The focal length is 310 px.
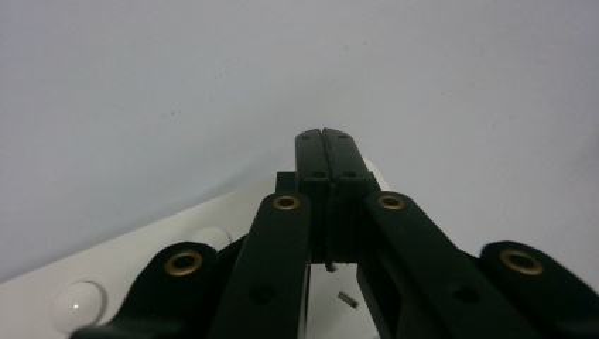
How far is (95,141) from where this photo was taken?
0.152 meters

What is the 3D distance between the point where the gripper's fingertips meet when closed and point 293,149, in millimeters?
59

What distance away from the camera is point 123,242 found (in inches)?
4.13

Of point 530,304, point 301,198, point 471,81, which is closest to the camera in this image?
point 530,304

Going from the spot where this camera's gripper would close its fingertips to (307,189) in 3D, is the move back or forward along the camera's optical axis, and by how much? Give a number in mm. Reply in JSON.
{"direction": "back", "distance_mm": 25}

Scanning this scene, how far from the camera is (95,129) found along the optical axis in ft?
0.508

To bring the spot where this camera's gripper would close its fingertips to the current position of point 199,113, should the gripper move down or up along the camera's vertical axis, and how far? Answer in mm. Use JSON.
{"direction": "up", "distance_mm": 26}

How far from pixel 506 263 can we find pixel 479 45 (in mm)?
218

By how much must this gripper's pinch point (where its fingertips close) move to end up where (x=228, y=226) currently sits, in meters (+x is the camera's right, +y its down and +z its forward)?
(-0.031, 0.025, 0.004)

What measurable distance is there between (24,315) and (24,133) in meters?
0.098

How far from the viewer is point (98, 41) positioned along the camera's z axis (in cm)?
17.9

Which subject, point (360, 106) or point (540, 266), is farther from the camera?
point (360, 106)

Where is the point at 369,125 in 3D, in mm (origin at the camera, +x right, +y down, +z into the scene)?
(41, -26, 180)

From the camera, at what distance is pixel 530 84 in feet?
0.703

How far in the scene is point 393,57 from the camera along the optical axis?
8.15 inches

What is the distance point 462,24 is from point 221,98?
19.3cm

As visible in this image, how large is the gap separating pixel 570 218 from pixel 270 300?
197mm

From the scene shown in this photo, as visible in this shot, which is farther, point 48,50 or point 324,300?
point 48,50

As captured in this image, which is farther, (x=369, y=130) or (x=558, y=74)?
(x=558, y=74)

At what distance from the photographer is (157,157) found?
153mm

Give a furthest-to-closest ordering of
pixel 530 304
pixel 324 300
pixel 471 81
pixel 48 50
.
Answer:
pixel 471 81, pixel 48 50, pixel 324 300, pixel 530 304

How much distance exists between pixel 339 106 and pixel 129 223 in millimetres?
126

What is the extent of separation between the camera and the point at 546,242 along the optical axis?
0.163 m

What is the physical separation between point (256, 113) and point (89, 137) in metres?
0.085

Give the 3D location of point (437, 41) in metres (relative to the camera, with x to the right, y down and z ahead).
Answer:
(0.099, -0.093, 0.220)

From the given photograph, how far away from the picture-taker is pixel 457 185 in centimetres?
17.0

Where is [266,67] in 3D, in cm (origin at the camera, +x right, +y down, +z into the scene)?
(-2.0, -6.3, 18.7)
